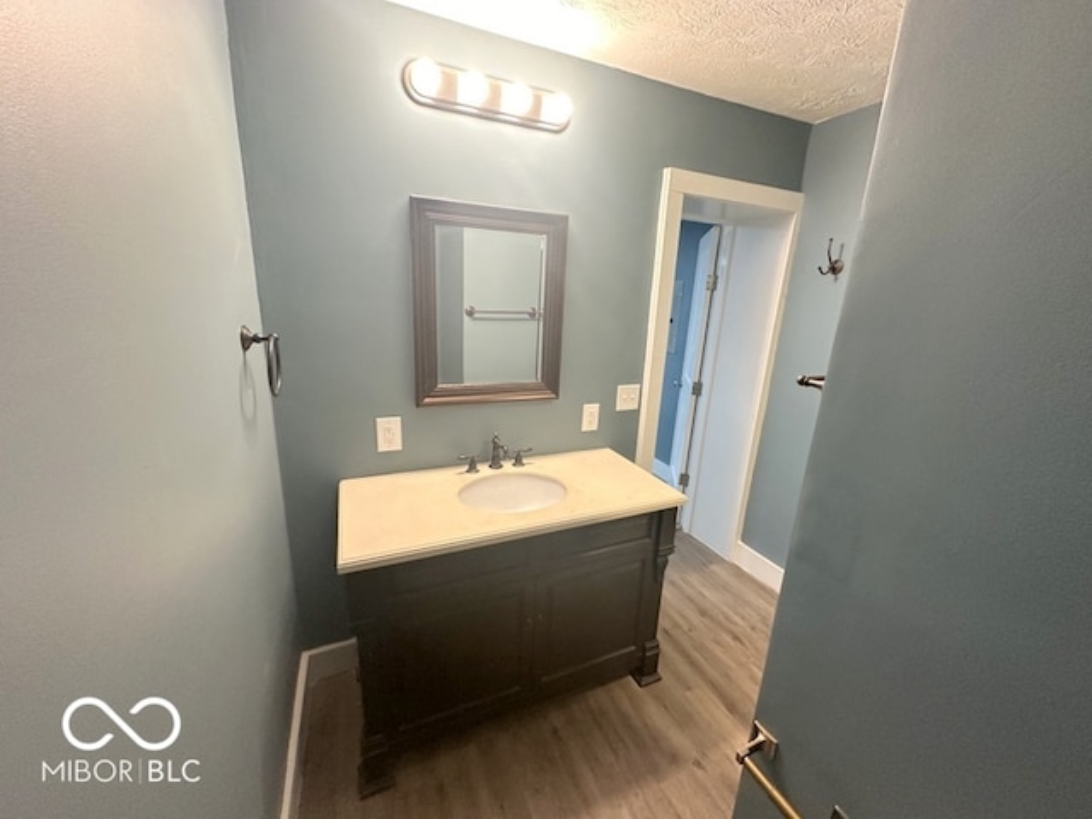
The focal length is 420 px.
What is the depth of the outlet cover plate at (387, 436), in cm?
154.4
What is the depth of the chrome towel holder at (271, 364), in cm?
119.1
